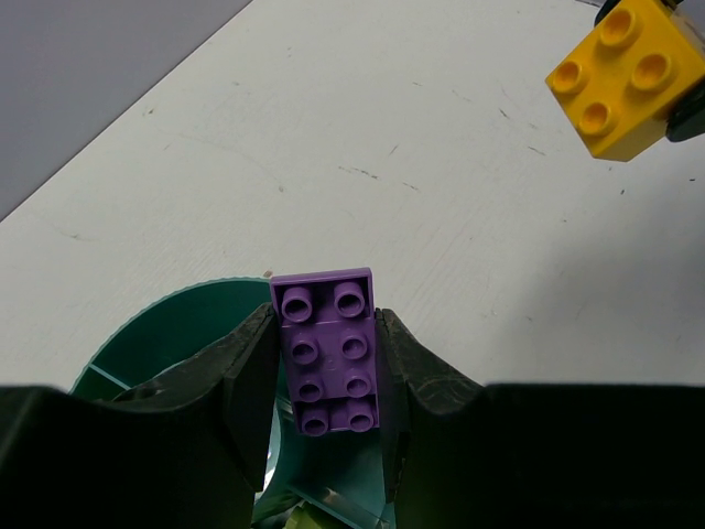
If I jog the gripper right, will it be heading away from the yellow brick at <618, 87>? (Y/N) N
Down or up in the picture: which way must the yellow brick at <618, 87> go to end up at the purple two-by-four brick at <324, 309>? down
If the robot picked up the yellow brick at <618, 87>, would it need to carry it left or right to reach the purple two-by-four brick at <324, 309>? left
